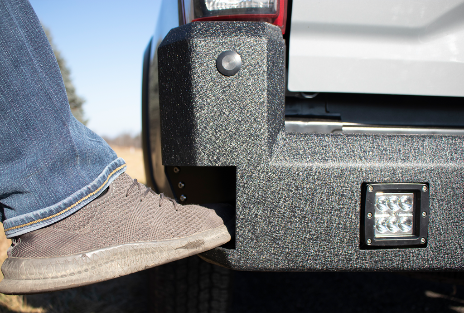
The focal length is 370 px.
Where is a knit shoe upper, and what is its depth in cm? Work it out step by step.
Position in the image: (118, 223)
Endpoints: (10, 249), (212, 210)
Size in the image = √((212 - 10)² + (249 - 210)²) = 206 px
Actual size ≈ 27.7 cm
Depth = focal length · actual size / size in the image = 370 · 27.7 / 206 = 49.8 cm
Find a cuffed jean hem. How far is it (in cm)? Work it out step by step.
Position in the image: (65, 203)
Endpoints: (7, 236), (126, 168)
Size in the image = √((126 - 7)² + (236 - 168)²) = 137 px
Actual size ≈ 17.5 cm
Depth = focal length · actual size / size in the image = 370 · 17.5 / 137 = 47.3 cm
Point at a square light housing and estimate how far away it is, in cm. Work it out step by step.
Position in the image: (394, 215)
Endpoints: (361, 233), (428, 198)
Size in the image = √((428 - 361)² + (233 - 198)²) = 76 px
Actual size ≈ 10.1 cm
Depth = focal length · actual size / size in the image = 370 · 10.1 / 76 = 49.2 cm
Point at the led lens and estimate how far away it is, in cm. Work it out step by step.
Position in the image: (393, 214)
Endpoints: (388, 236), (399, 193)
Size in the image = √((399 - 388)² + (236 - 193)²) = 44 px
Actual size ≈ 6.0 cm
Depth = focal length · actual size / size in the image = 370 · 6.0 / 44 = 50.5 cm
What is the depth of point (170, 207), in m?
0.54
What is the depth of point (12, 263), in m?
0.45
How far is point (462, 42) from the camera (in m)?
0.54
